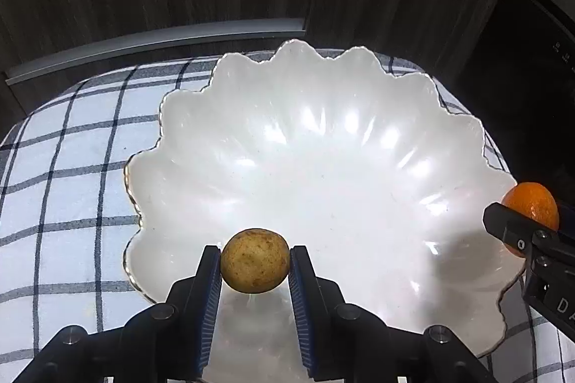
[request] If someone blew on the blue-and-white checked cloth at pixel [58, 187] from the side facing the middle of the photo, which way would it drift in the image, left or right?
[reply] left
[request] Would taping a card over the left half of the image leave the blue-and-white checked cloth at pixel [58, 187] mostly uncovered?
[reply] no
